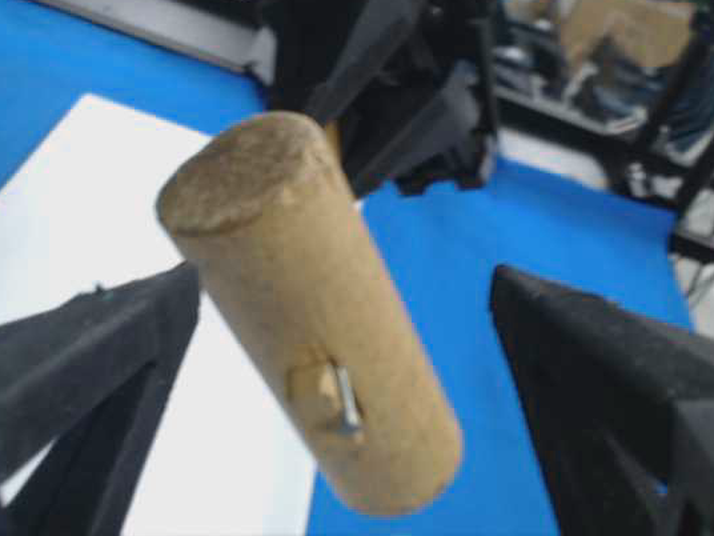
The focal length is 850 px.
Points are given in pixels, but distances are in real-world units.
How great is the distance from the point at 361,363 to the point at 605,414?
0.097 metres

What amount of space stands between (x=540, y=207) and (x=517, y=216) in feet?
0.135

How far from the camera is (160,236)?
552mm

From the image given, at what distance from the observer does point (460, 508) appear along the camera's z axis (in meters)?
0.463

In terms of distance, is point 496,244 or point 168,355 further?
point 496,244

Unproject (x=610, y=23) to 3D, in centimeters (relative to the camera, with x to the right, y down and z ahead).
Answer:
(98.3, -94.8, 329.2)

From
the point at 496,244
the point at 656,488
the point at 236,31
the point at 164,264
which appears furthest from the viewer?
the point at 236,31

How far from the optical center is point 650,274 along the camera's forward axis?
757 millimetres

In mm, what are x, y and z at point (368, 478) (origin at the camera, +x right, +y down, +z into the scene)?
(3, 55, 224)

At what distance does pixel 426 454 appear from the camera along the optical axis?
8.97 inches

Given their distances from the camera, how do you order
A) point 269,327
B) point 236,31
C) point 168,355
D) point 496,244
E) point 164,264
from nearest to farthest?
point 168,355 < point 269,327 < point 164,264 < point 496,244 < point 236,31

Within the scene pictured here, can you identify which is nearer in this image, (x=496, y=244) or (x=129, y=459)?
(x=129, y=459)

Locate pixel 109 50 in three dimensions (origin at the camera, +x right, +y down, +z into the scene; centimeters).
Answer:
(-21.5, -19.0, 72.9)

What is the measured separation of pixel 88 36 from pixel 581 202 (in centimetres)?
47.4

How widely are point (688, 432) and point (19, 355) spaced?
8.0cm

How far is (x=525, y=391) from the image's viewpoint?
14.7 cm

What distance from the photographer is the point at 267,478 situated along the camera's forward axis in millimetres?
431

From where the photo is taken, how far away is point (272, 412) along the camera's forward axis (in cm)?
46.7

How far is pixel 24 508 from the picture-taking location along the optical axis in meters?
0.125

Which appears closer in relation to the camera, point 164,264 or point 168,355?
point 168,355

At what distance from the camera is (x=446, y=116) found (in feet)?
1.051

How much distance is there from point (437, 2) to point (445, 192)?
0.414 metres

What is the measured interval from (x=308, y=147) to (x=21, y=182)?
42.1cm
